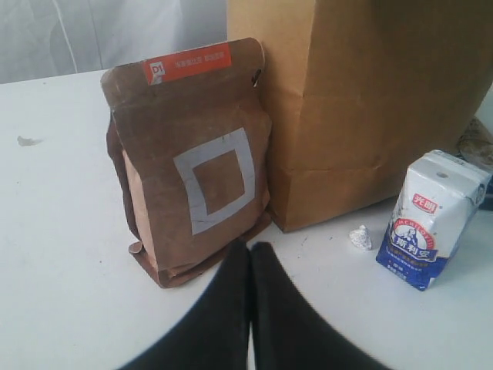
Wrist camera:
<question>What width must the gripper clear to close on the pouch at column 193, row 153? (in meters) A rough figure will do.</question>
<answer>0.11 meters</answer>
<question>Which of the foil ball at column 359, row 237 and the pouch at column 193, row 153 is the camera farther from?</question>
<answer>the foil ball</answer>
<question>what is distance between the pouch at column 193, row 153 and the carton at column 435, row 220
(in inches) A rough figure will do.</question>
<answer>7 inches</answer>
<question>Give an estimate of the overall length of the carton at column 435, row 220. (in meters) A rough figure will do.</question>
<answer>0.10 meters</answer>
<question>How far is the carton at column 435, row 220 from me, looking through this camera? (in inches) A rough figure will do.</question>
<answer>10 inches</answer>
